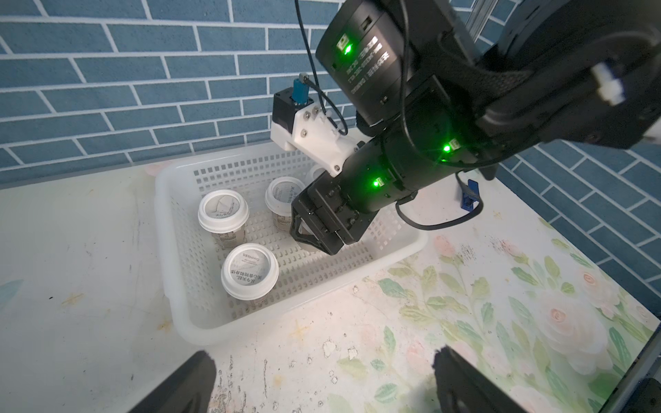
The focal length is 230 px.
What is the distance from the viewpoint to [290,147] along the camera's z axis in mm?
225

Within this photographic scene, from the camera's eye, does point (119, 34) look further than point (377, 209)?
Yes

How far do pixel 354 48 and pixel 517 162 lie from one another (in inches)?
29.41

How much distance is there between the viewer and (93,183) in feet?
1.420

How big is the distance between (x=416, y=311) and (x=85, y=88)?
0.653 meters

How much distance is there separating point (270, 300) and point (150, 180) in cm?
33.4

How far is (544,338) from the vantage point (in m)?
0.399

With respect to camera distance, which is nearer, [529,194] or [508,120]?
[508,120]

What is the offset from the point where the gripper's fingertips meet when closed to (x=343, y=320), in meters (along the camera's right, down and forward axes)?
(0.032, 0.096, 0.265)

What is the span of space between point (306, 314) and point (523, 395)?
13.51 inches

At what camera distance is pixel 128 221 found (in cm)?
40.0

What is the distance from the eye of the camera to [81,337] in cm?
29.8

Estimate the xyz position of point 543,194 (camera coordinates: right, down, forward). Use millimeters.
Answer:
(593, -66, 620)

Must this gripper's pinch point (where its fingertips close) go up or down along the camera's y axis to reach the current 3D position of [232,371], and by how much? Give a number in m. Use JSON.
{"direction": "down", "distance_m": 0.134}

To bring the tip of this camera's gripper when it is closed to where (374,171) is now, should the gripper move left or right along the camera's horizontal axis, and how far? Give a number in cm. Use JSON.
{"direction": "right", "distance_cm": 4.2}

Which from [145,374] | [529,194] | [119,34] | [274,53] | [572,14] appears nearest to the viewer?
[572,14]

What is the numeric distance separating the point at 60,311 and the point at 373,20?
1.567ft

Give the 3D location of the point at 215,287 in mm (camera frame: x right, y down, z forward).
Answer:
(-162, 95, 346)

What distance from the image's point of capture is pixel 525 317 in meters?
0.416

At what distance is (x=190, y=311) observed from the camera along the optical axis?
0.813ft

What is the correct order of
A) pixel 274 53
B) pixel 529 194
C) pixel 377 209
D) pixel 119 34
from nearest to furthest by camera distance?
1. pixel 377 209
2. pixel 119 34
3. pixel 274 53
4. pixel 529 194

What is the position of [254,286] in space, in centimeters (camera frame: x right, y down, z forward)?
(-8.4, 7.6, 28.2)

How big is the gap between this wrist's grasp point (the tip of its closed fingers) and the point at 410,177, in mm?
127

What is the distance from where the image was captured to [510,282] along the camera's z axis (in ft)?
1.490

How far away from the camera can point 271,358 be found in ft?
1.039

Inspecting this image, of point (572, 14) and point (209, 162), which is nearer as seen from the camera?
point (572, 14)

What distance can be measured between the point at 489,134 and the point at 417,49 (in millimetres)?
60
